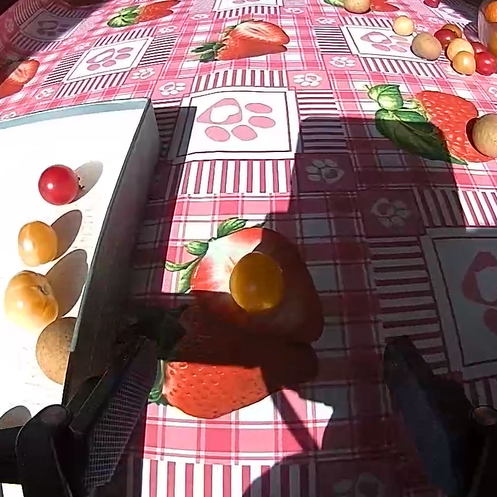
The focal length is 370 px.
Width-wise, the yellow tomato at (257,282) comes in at 0.022 m.
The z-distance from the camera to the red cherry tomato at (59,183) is 0.163 m.
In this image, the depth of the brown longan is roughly 0.111 m.
